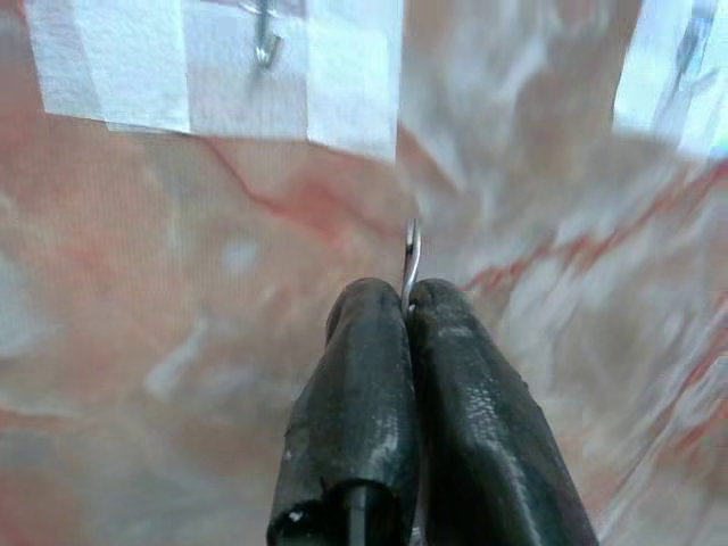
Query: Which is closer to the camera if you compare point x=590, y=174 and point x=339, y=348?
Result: point x=339, y=348
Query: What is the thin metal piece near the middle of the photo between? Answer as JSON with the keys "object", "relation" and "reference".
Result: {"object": "thin metal piece", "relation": "between", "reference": "two black gripper fingers"}
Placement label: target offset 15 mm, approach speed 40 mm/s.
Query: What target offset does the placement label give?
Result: The target offset is 15 mm.
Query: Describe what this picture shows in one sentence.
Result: Two dark gripper fingers hold a thin, curved metal piece in front of a reddish, marbled surface with white patches near the top.
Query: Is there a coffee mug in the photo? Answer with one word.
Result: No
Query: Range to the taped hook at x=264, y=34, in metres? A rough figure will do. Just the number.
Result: 0.13
